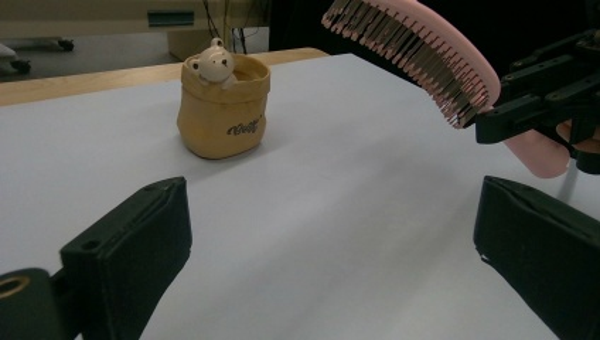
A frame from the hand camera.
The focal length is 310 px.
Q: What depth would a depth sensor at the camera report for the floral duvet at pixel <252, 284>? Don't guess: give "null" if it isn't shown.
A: null
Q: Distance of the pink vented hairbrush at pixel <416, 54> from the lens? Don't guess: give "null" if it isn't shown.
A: 18.0 cm
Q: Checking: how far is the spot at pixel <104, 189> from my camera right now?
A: 23.9 cm
